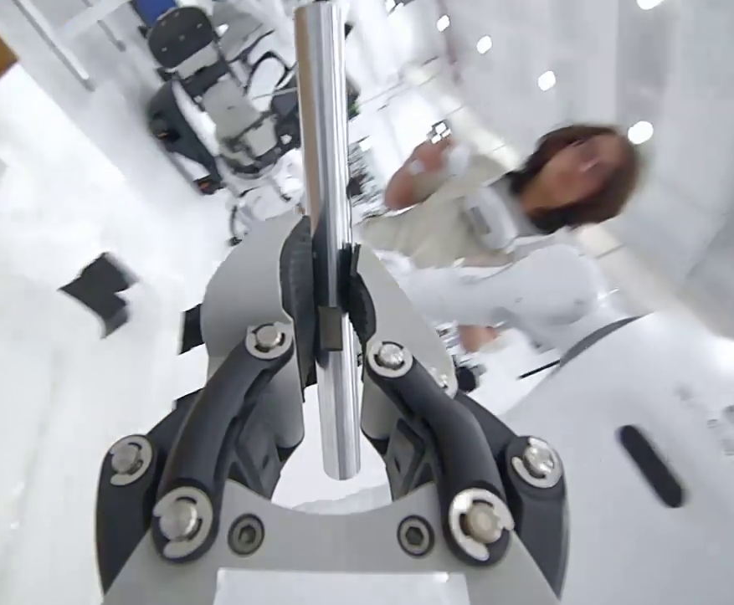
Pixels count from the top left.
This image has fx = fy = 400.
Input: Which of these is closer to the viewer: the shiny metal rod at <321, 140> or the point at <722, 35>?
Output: The shiny metal rod at <321, 140>.
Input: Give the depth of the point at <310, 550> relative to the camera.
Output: Around 62 mm.
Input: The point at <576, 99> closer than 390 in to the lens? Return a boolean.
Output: True
